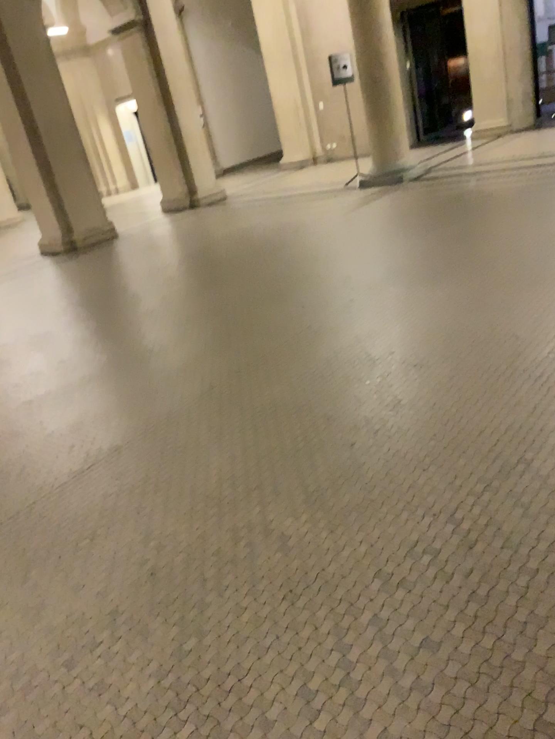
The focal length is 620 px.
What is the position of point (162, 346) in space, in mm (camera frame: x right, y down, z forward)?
(-791, -104, 4277)

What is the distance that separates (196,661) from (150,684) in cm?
13

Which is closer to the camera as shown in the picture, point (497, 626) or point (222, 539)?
point (497, 626)

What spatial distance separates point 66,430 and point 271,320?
1.58m

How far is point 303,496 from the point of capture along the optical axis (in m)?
2.29

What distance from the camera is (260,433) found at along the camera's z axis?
281cm

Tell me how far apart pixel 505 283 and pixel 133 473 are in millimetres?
2615

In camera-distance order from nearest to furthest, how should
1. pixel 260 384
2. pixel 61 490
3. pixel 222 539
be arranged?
pixel 222 539, pixel 61 490, pixel 260 384

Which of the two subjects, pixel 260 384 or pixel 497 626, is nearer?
pixel 497 626

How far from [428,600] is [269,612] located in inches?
17.9

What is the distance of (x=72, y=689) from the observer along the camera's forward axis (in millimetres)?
1698

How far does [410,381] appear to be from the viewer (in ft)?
9.69

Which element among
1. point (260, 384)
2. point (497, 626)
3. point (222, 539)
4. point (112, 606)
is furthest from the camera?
point (260, 384)

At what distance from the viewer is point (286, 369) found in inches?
134

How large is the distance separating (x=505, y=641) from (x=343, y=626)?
0.42 meters

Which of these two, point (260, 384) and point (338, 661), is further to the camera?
point (260, 384)

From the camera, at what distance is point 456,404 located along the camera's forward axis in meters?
2.65

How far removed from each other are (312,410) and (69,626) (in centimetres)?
140

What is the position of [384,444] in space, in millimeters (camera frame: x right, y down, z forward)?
(436, 335, 2482)

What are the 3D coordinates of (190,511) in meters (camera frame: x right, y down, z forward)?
(-0.33, 0.57, 2.36)

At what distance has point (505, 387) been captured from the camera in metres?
2.69

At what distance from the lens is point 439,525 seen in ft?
6.48

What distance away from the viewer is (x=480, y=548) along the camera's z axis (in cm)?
184
